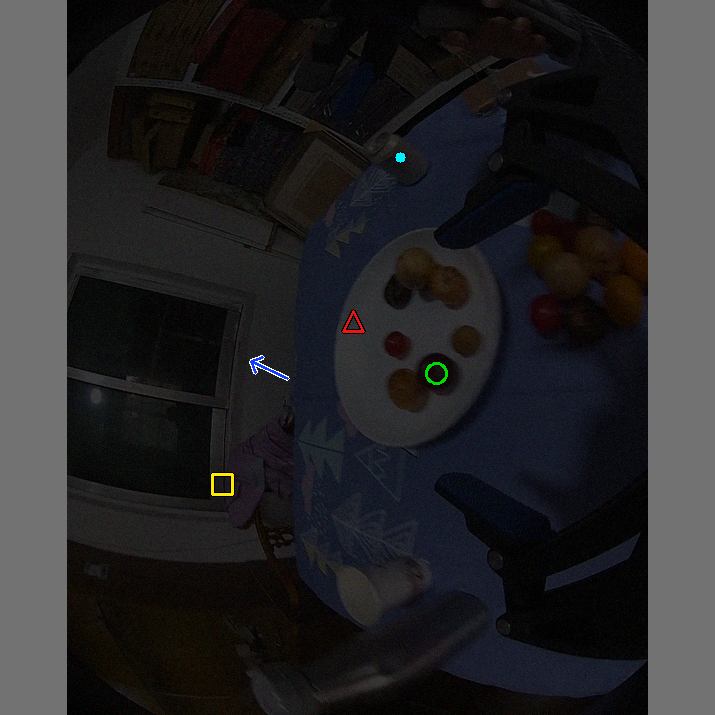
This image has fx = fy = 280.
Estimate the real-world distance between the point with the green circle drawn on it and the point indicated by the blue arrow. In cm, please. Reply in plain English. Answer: Around 122.2 centimeters, point to point.
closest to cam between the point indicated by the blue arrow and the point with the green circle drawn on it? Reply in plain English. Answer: Going with the point with the green circle drawn on it.
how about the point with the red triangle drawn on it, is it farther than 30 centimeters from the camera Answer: Yes.
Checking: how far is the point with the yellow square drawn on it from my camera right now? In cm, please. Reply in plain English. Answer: Around 117.5 centimeters.
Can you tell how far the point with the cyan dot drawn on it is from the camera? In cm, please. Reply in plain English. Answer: Looks like 33.5 centimeters.
